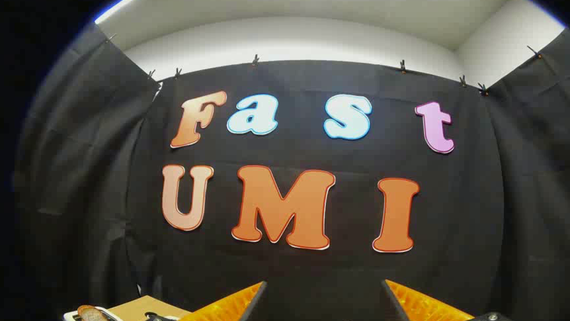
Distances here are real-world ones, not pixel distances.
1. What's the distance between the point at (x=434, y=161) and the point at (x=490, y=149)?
About 37.0cm.
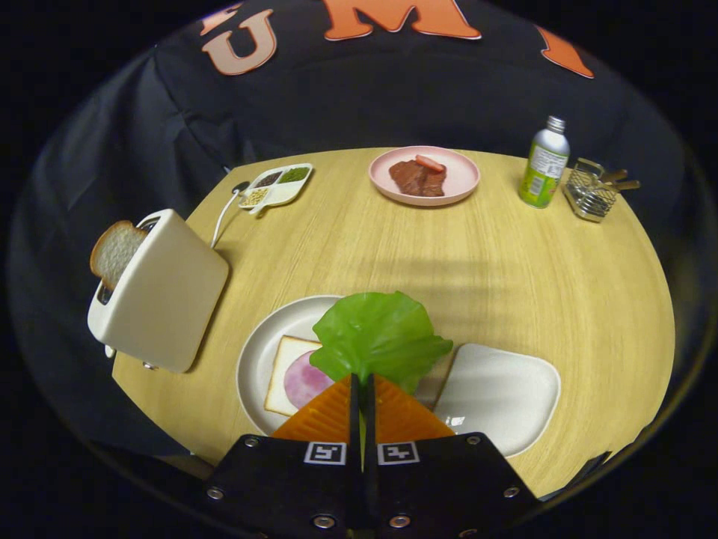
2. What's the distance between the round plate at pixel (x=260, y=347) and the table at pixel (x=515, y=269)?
About 34.0cm.
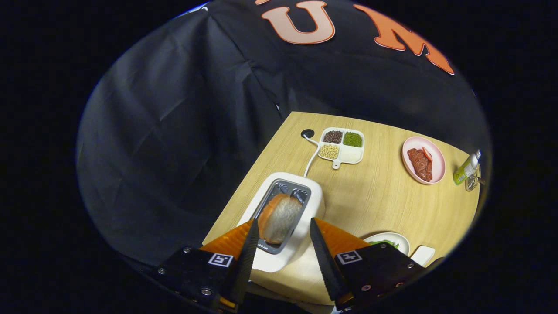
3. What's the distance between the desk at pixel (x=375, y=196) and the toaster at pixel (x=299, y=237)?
About 27.1cm.
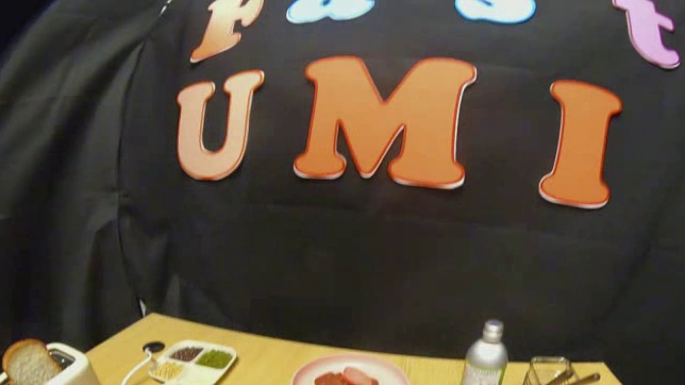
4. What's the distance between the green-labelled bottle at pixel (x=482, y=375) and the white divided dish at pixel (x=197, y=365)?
About 50.0cm.
